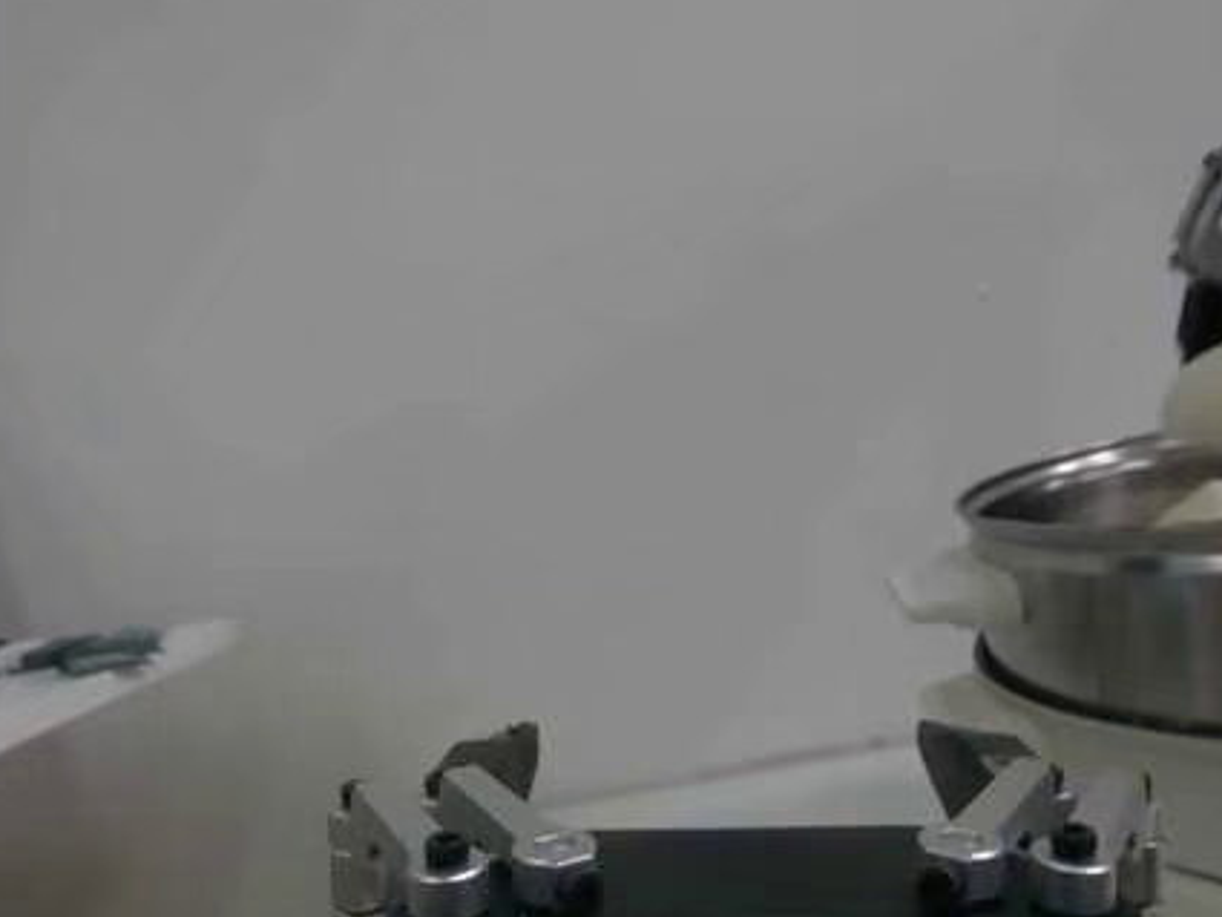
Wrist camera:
Operator: gripper aperture needed for the handle at (950, 590)?
Robot: 50 millimeters
Operator: Camera-to-handle at (950, 590) range?
Robot: 380 millimeters
